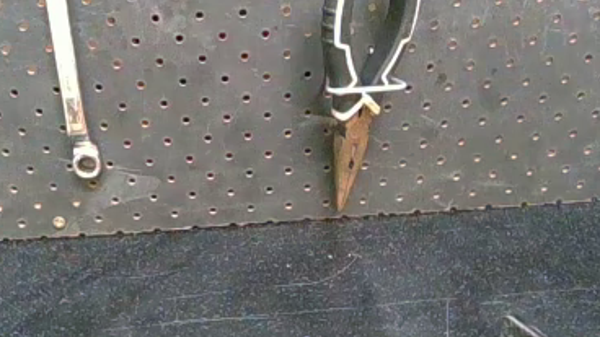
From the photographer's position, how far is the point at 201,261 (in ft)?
1.123

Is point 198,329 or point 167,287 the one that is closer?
point 198,329

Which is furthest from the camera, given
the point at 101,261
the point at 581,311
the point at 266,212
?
the point at 266,212

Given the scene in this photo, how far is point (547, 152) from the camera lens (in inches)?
15.27

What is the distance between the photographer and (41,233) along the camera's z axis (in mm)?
349

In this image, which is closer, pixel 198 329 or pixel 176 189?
pixel 198 329

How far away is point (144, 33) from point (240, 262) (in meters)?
0.157

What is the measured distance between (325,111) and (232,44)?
0.244 ft

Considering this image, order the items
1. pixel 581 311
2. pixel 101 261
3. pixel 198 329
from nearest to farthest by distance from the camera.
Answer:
pixel 198 329
pixel 581 311
pixel 101 261

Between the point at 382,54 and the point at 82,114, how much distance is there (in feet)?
0.610

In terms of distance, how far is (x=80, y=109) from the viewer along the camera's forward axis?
31.3 centimetres

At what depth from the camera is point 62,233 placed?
1.155 feet

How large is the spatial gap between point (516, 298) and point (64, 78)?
295mm

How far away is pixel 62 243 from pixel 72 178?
0.049 metres

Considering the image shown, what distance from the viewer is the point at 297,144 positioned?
35.4cm

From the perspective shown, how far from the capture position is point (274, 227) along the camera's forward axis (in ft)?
1.226

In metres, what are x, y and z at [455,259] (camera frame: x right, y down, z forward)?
(0.096, 0.058, 0.351)

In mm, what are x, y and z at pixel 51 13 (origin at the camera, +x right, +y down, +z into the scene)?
(-144, -90, 288)

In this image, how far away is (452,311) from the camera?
315 mm

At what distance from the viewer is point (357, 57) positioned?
335 millimetres

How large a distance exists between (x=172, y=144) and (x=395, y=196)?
0.525 feet

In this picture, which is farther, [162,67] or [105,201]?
[105,201]

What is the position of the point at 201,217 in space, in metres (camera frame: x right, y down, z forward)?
(-0.070, 0.034, 0.365)
